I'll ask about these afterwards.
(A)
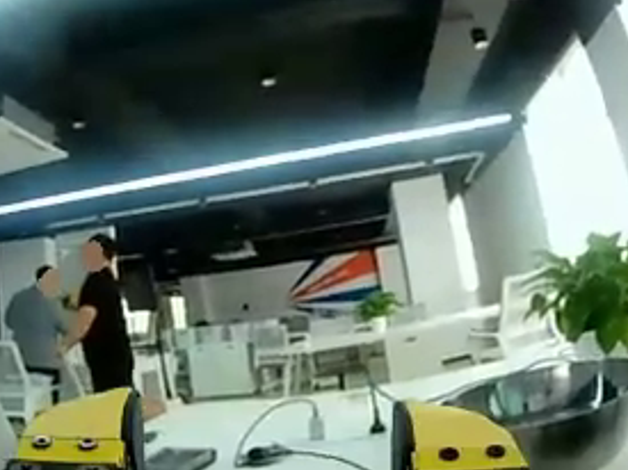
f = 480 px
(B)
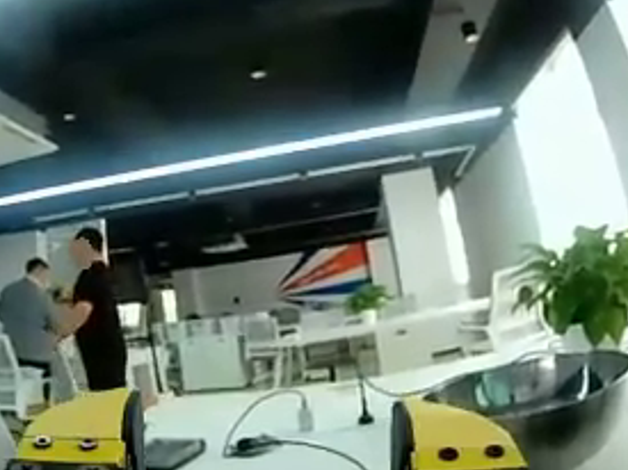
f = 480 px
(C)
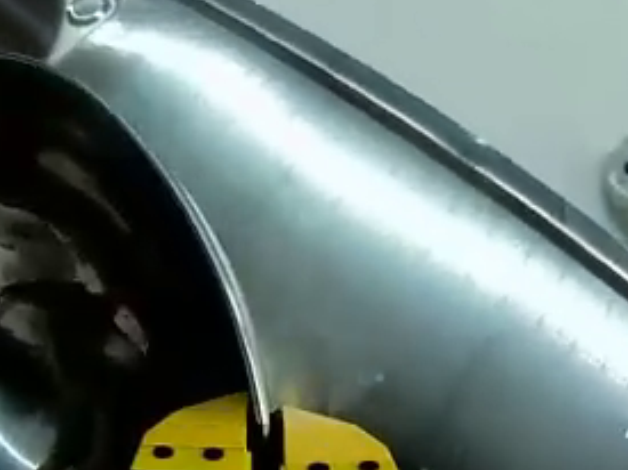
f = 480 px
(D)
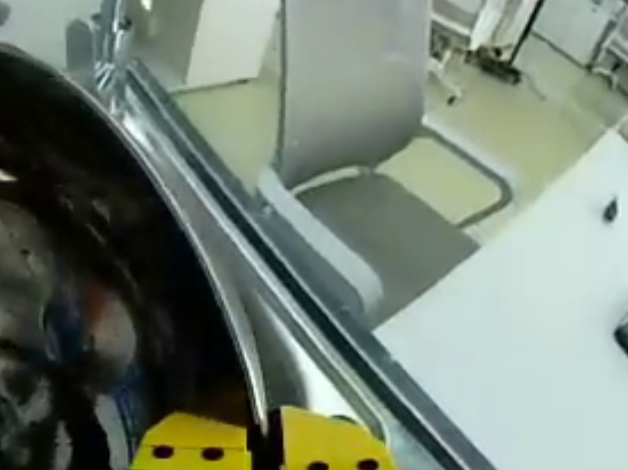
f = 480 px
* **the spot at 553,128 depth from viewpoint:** 3.10 metres
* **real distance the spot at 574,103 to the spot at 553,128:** 0.94 metres
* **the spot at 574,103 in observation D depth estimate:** 3.72 metres
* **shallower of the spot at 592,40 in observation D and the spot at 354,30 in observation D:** the spot at 354,30 in observation D
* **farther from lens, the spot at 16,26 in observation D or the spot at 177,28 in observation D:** the spot at 177,28 in observation D
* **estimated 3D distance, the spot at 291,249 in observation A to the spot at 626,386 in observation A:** 5.36 metres
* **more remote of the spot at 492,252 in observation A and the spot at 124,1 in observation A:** the spot at 492,252 in observation A
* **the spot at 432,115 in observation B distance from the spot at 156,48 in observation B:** 2.96 metres
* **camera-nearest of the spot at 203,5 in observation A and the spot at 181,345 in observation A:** the spot at 203,5 in observation A
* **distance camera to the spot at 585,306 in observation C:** 0.28 metres
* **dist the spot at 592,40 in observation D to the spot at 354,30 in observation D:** 5.28 metres
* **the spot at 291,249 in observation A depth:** 5.81 metres
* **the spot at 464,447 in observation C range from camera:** 0.25 metres
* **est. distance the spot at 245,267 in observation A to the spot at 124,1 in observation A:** 3.76 metres
